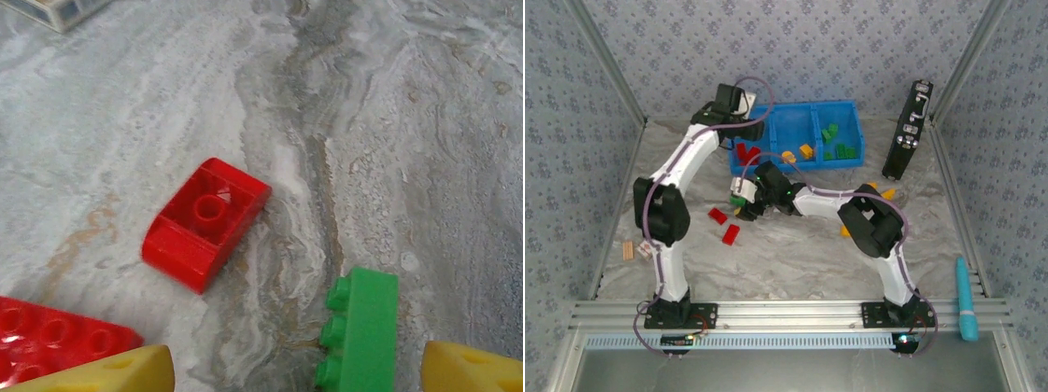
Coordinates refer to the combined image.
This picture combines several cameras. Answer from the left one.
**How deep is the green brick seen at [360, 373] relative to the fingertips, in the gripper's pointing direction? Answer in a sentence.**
Along where the gripper points, the separation between its tips and the green brick seen at [360, 373] is 2.3 centimetres.

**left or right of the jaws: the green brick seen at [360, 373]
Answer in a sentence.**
For alignment with the green brick seen at [360, 373], the direction of travel is right.

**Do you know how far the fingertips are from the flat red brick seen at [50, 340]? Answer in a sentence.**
Measured at the fingertips, my distance to the flat red brick seen at [50, 340] is 9.6 centimetres.

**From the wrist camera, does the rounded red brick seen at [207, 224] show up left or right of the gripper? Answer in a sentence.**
To line up with the rounded red brick seen at [207, 224], the gripper must shift left.

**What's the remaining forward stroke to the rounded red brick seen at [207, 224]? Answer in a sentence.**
Looking down the gripper's axis, the fingertips are behind the rounded red brick seen at [207, 224] by 7.4 centimetres.

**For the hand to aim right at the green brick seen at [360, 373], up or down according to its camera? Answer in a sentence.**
Seen from the hand camera, aiming at the green brick seen at [360, 373] calls for a shift down.

